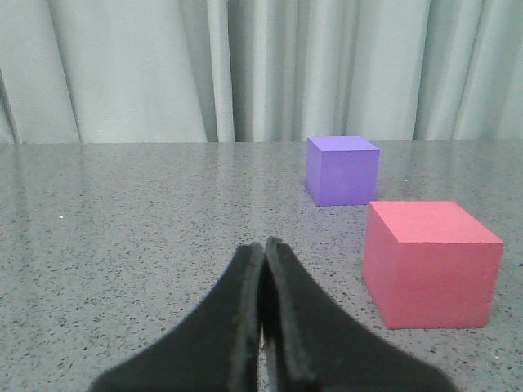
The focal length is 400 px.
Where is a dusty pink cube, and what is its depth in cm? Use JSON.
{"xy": [431, 259], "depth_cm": 22.7}
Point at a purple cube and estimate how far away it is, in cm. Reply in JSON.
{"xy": [341, 162], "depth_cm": 39.9}
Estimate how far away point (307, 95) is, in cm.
66.2
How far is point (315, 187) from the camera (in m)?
0.421
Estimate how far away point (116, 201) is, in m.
0.419
